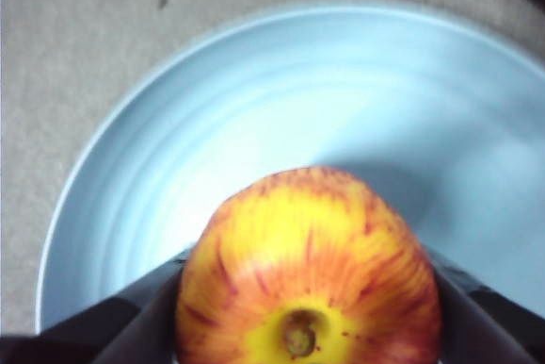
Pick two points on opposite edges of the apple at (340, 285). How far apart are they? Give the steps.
Actual size ≈ 5.8 cm
Opposite edges: (181, 285), (435, 285)
Apparent size = 435 - 181 = 254 px
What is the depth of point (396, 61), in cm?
14.5
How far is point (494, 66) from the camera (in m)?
0.14
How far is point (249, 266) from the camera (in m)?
0.09
